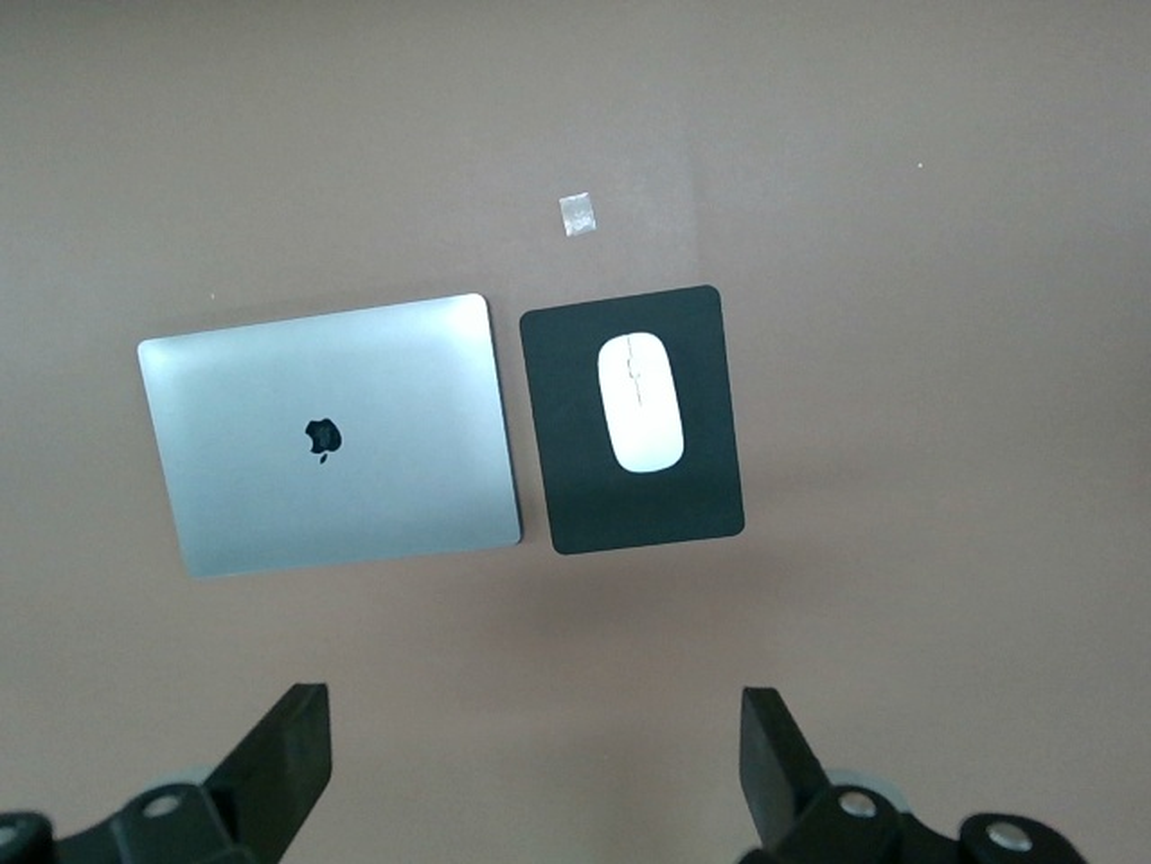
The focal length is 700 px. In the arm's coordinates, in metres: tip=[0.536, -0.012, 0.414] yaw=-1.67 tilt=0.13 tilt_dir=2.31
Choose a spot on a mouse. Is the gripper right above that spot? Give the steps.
Mouse: at (641, 402)
Spot straight below the gripper: (612, 421)
Error right in the image: about 0.024 m
Error up in the image: about 0.015 m
Image right, in the arm's axes = (cos(yaw), sin(yaw)) = (cos(-1.67), sin(-1.67)) = (-0.099, -0.995)
Image up, in the arm's axes = (-sin(yaw), cos(yaw)) = (0.995, -0.099)
Move = error right * image right + error up * image up = 0.024 * (-0.099, -0.995) + 0.015 * (0.995, -0.099) = (0.013, -0.025) m
Target = tip + move = (0.536, -0.012) + (0.013, -0.025) = (0.549, -0.037) m
Length of the move = sqrt(0.013^2 + (-0.025)^2) = 0.028 m
Lined up (within 0.02 m)? 0.028 >= 0.02, so no
